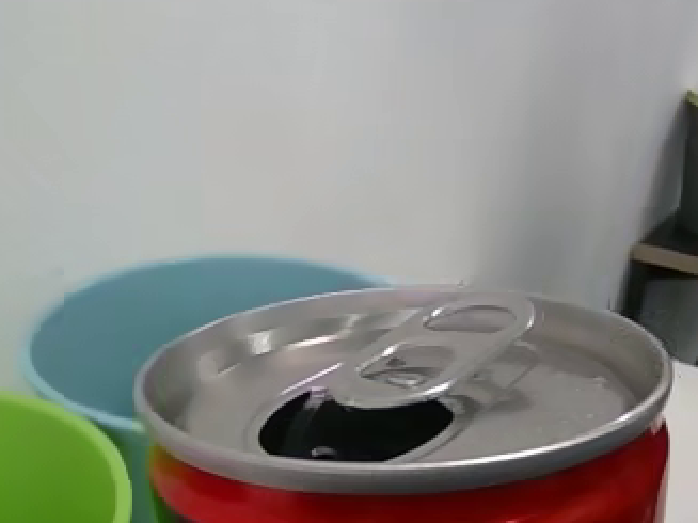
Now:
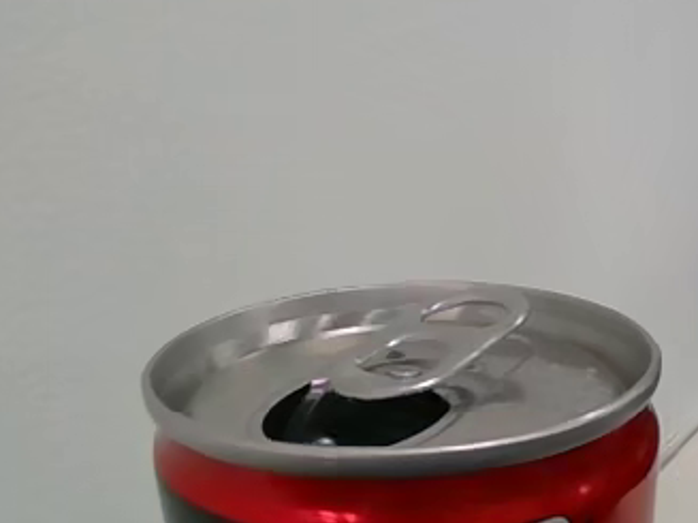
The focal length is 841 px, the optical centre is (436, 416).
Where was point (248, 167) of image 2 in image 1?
[88, 43]
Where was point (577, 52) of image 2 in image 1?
[308, 6]
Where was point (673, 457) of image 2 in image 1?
hidden
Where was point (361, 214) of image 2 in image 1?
[161, 88]
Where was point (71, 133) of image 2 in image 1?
out of view
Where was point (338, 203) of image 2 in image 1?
[145, 78]
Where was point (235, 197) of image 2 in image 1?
[80, 60]
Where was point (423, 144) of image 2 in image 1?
[201, 49]
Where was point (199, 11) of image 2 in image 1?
out of view
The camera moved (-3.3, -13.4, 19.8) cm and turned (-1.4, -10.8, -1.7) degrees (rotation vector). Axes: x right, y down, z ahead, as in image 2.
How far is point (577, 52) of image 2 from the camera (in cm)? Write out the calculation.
Match in image 1: (308, 6)
Lens distortion: small
With the camera's turn undone = (308, 6) rotated by (1.4, 10.8, 1.7) degrees = (479, -17)
Parallax in x = 479 − 577 = -98 px
Pixels from centre = 479 − 436 = 43 px
Depth = (focal length × move right − pixels from centre × move ahead) / parallax = (841 × (-3.3) − 43 × 19.8) / (-98) = (-2775.3 − 851.4) / (-98) = -3626.7 / (-98) = 37.0 cm
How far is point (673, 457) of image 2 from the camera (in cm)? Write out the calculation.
Match in image 1: hidden, so can't triangulate
Estimated depth ≈ 63.6 cm
